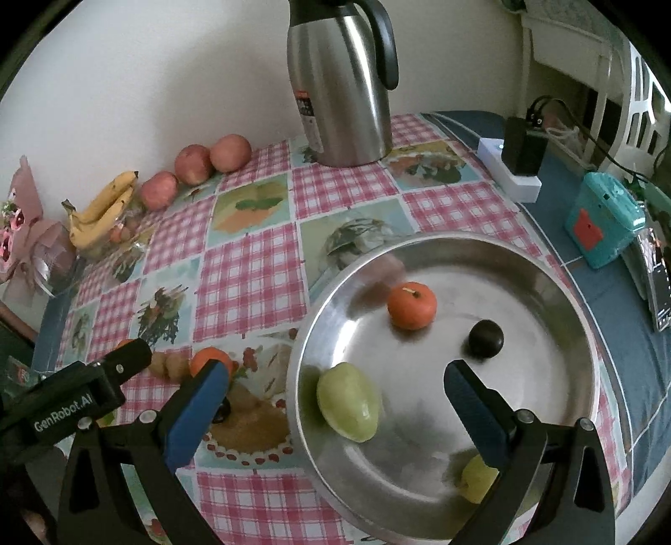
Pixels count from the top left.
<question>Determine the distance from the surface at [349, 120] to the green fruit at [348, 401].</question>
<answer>roughly 0.304 m</answer>
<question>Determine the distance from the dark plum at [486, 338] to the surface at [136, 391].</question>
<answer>roughly 0.336 m</answer>
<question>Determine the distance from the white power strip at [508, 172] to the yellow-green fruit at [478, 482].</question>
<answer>roughly 0.310 m</answer>
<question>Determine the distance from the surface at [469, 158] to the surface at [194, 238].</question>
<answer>roughly 0.398 m</answer>
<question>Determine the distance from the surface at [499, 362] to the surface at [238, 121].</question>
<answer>roughly 0.512 m</answer>
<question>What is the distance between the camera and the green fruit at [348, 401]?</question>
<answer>roughly 0.142 m</answer>
